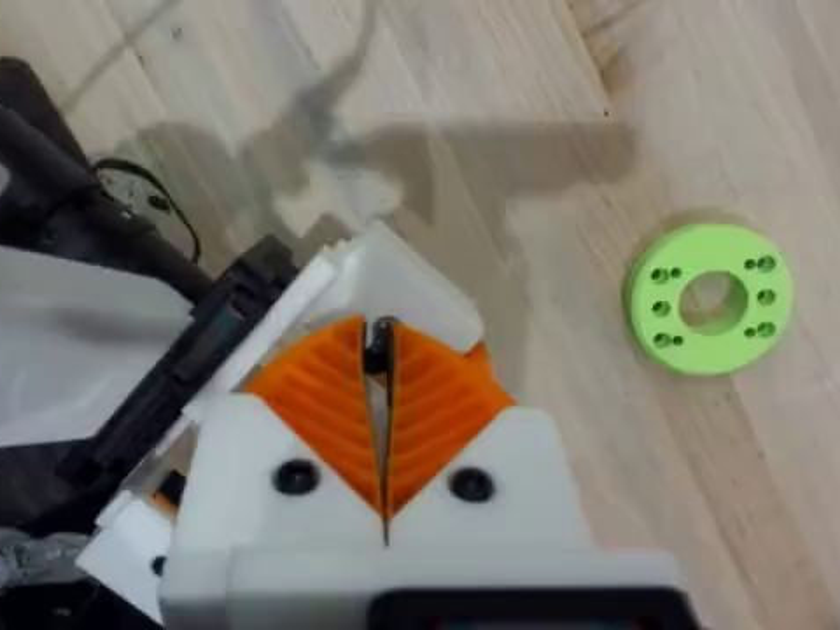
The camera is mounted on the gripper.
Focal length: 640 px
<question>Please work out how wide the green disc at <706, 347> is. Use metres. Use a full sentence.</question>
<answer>In reality, the green disc at <706, 347> is 0.090 metres wide.</answer>
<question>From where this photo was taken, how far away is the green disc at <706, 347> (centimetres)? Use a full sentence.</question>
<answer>The depth of the green disc at <706, 347> is 37.1 centimetres.</answer>
